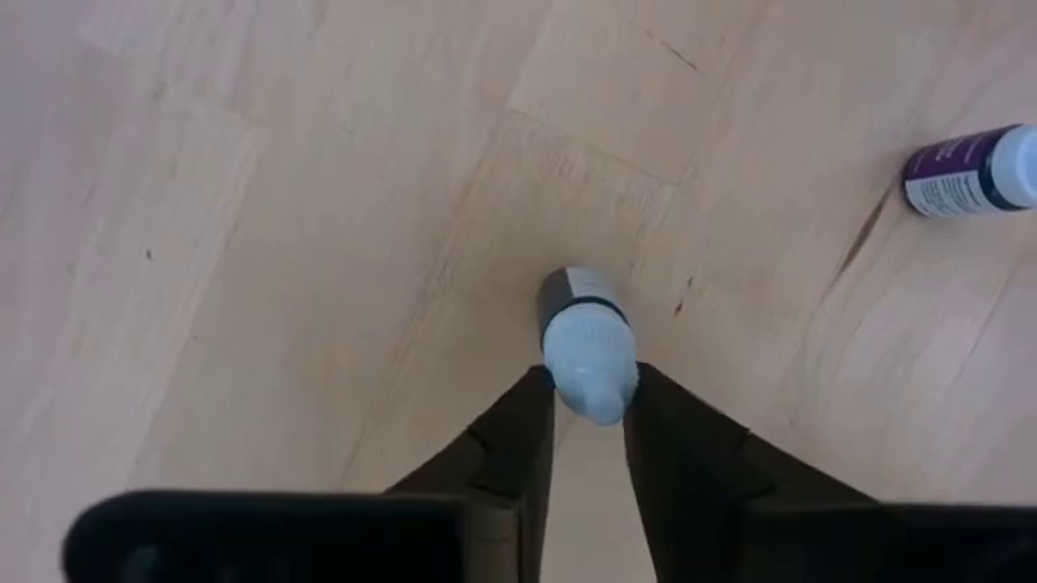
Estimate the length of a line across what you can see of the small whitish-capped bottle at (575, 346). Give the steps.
True span: about 1.6 cm
Edge pixels: (542, 350), (634, 341)
Span in the image = sqrt((634 - 542)^2 + (350 - 341)^2) = 92 px
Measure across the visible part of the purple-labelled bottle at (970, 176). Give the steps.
True span: about 1.8 cm
Edge pixels: (967, 136), (973, 214)
Span in the image = sqrt((973 - 967)^2 + (214 - 136)^2) = 78 px
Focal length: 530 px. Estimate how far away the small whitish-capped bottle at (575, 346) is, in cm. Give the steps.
Depth = focal length * true span / span in the image = 530 * 1.6 / 92 = 9.2 cm
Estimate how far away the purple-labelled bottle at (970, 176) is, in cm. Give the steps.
Depth = focal length * true span / span in the image = 530 * 1.8 / 78 = 12.2 cm
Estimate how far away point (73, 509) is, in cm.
11.9
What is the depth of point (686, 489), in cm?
6.6
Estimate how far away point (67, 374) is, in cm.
11.7
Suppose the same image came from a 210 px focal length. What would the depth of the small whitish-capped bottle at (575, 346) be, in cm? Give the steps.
Depth = focal length * true span / span in the image = 210 * 1.6 / 92 = 3.7 cm
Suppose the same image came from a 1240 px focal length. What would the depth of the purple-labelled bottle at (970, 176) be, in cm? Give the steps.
Depth = focal length * true span / span in the image = 1240 * 1.8 / 78 = 28.6 cm
